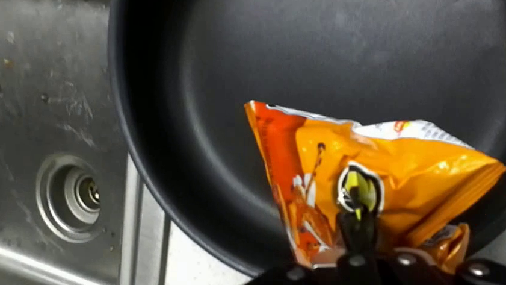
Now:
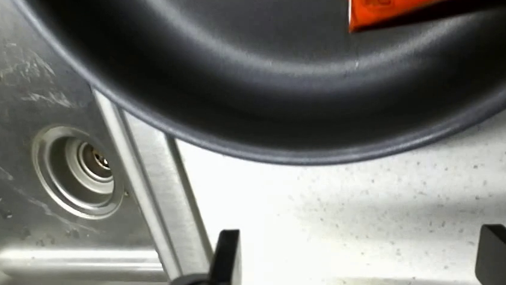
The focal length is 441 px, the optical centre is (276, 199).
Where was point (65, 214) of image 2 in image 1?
[43, 226]
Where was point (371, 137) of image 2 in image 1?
hidden
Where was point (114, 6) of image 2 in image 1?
[171, 120]
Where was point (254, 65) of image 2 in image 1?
[248, 193]
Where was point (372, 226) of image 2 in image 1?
out of view
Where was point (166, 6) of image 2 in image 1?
[205, 132]
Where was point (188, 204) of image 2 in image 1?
[159, 266]
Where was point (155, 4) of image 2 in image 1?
[199, 128]
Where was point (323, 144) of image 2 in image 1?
[273, 268]
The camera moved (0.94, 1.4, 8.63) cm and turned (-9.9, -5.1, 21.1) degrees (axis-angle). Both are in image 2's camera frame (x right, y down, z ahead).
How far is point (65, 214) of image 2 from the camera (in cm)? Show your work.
In image 1: (43, 226)
Lens distortion: small
Without the rotation = (43, 226) rotated by (9.9, 5.1, -21.1) degrees = (103, 223)
Parallax in x = 103 − 65 = 38 px
Pixels from centre = 103 − 276 = -173 px
Depth = (focal length × move right − pixels from centre × move ahead) ÷ parallax = (441 × 0.94 − (-173) × 8.63) ÷ 38 = (414.54 − (-1492.99)) ÷ 38 = 1907.53 ÷ 38 = 50.2 cm
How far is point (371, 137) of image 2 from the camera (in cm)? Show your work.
In image 1: hidden, so can't triangulate
Depth ≈ 19.3 cm
